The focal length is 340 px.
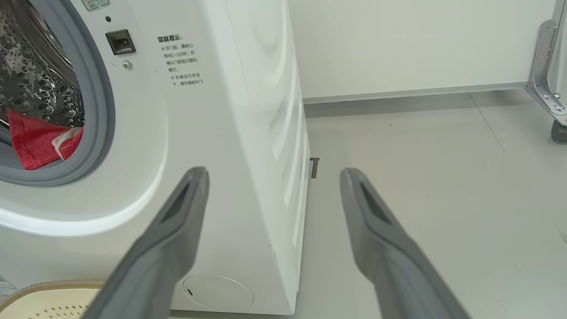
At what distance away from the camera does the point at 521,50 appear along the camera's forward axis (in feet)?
2.842

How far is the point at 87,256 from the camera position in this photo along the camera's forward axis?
1.621 feet

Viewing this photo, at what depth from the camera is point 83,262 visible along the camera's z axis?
505mm

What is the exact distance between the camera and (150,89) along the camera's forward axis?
1.092ft

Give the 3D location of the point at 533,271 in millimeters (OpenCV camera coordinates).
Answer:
(413, 185, 576)

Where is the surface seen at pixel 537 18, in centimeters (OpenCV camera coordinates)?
(58.1, -32.3, 81.5)

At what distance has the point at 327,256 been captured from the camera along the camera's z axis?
656mm

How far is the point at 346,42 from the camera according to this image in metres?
0.884

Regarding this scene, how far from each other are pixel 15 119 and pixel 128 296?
568mm

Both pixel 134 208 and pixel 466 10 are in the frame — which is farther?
pixel 466 10

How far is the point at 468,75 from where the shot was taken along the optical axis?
3.011 ft

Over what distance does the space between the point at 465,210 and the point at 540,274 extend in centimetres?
17.1

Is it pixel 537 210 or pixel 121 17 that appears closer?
pixel 121 17

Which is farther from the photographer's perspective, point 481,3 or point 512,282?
point 481,3

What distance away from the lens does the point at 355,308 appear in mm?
565

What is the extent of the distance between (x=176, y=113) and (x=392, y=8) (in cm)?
68.7

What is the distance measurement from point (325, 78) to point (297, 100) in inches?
10.50
